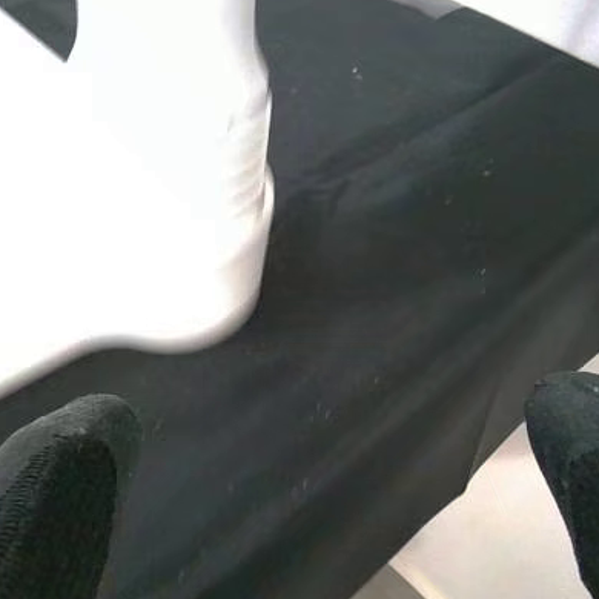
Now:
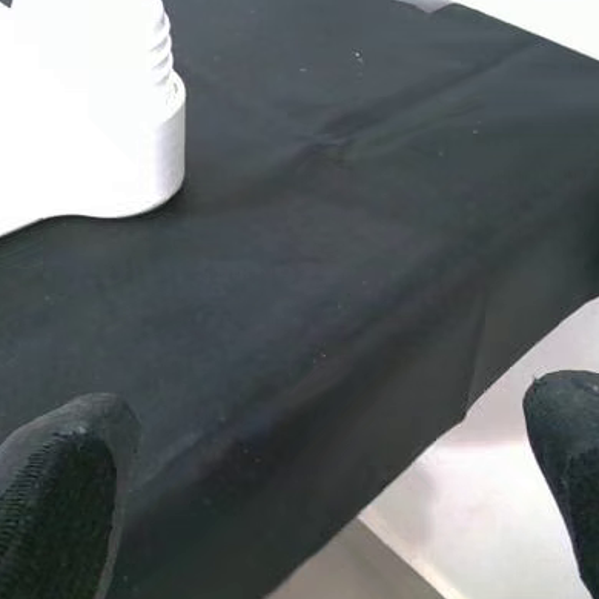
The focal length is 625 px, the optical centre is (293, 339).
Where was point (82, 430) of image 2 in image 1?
on the gripper
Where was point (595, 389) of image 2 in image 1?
on the gripper
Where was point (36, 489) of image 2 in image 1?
on the gripper
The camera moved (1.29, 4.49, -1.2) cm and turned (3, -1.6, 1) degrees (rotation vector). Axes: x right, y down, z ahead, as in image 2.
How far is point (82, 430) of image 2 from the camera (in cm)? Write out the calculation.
Same point in image 1: it moves with the camera, so can't triangulate
Depth ≈ 8.3 cm
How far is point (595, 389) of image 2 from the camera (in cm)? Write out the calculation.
Same point in image 1: it moves with the camera, so can't triangulate
Depth ≈ 8.9 cm
